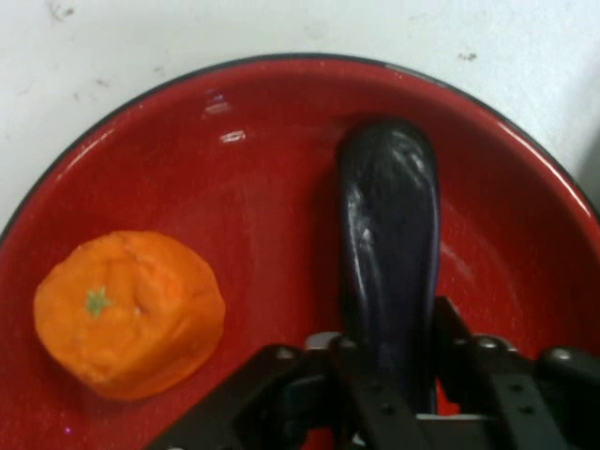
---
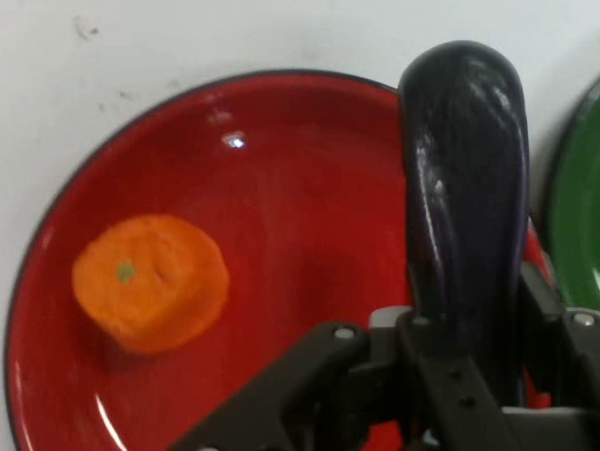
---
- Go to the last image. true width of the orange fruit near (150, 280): 0.060 m
